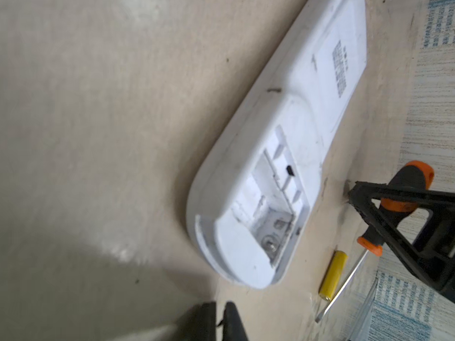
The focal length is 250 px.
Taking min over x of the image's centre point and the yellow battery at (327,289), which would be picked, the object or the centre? the centre
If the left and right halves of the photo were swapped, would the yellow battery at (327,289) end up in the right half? no
